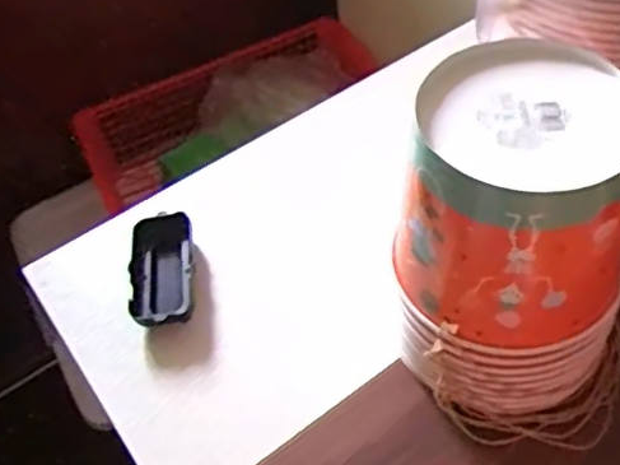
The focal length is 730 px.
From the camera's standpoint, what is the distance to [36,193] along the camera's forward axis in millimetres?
1158

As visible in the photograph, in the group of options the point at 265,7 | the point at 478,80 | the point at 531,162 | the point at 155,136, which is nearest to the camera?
the point at 531,162

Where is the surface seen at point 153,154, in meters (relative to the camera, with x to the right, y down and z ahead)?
(-0.251, -0.125, 1.184)

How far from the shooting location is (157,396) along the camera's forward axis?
568 millimetres

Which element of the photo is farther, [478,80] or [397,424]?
[397,424]

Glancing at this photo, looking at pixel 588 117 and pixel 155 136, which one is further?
pixel 155 136

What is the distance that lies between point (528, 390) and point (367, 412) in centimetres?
11.8

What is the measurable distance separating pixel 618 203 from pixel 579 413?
0.20 meters

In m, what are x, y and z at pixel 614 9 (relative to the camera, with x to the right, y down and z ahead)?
(0.206, -0.151, 0.482)

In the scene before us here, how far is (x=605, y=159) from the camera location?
0.39 metres

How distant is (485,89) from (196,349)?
1.002ft

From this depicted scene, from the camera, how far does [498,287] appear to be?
0.43m

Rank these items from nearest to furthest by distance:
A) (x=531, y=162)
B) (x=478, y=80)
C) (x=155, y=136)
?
(x=531, y=162) → (x=478, y=80) → (x=155, y=136)

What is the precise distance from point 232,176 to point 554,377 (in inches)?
14.70

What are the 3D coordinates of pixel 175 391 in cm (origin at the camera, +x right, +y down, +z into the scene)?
(-10.3, 12.2, 57.0)

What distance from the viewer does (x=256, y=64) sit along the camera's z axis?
1166 millimetres

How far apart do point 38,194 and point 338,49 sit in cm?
53.5

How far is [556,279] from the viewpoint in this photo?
1.373ft

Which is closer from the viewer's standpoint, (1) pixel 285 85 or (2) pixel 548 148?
(2) pixel 548 148

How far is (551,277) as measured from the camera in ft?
1.36

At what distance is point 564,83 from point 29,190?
92.2cm

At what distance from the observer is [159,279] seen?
24.73 inches

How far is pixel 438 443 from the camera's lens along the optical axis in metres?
0.52
